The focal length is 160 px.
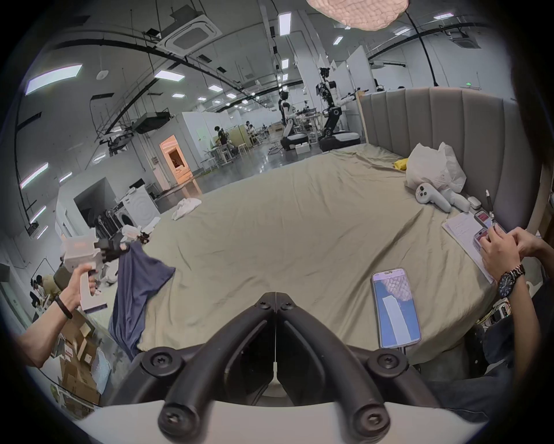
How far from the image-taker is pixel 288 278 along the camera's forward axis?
342 millimetres

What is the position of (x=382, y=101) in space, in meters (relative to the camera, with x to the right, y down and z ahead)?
(0.549, -0.630, 0.579)

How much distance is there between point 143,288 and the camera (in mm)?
406

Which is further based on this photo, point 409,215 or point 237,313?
point 409,215

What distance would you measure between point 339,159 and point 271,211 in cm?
54.0

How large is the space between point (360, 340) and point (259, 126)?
746.1cm

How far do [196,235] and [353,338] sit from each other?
668mm

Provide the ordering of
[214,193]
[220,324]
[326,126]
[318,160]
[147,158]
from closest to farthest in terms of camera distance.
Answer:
[220,324] < [318,160] < [214,193] < [326,126] < [147,158]

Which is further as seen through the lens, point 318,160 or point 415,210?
point 318,160

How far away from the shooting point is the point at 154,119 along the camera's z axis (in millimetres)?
4492

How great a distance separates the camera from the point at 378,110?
0.660 meters

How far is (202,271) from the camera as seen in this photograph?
448 millimetres

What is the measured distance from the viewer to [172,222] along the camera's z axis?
952mm

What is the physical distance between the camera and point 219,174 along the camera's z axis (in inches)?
185.98

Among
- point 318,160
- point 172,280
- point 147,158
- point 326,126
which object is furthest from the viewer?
point 147,158

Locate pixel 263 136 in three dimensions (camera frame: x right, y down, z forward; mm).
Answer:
(-567, -3635, 6350)

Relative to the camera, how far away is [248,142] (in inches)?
249.93

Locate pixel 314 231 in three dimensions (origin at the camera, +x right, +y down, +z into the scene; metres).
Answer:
(0.102, 0.024, 0.440)

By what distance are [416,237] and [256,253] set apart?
0.415 metres

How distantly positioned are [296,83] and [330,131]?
5202mm

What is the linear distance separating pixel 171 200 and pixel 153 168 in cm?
314.3

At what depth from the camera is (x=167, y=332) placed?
0.290m
